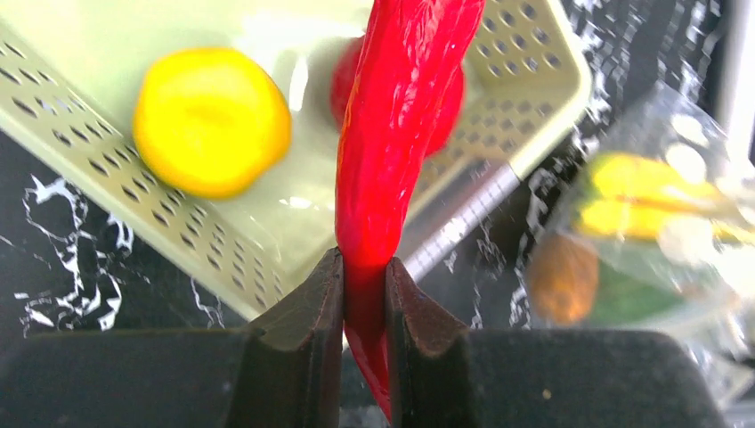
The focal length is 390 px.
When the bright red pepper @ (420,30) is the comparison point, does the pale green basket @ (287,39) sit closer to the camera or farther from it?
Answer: farther
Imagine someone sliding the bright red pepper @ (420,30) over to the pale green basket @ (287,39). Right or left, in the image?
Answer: left
